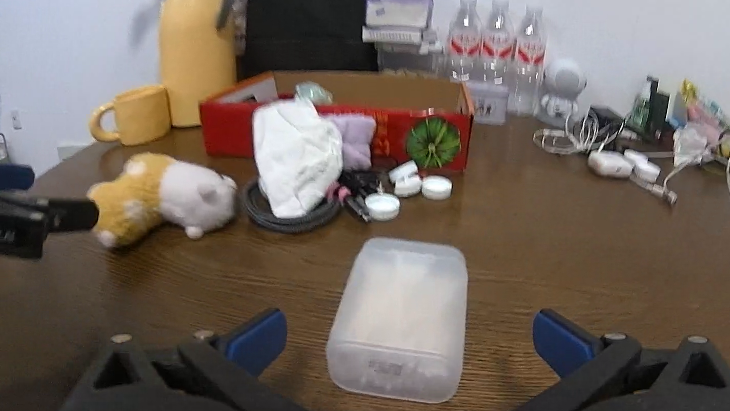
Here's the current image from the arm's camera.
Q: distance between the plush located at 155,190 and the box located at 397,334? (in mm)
My estimate is 243 millimeters.
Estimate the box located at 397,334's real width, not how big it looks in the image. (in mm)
Probably around 63 millimeters.
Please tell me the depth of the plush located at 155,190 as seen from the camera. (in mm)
Somewhere near 268 millimeters.
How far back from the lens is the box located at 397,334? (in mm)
Its depth is about 171 millimeters.
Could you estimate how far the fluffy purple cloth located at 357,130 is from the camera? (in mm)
Roughly 363 millimeters from the viewpoint.
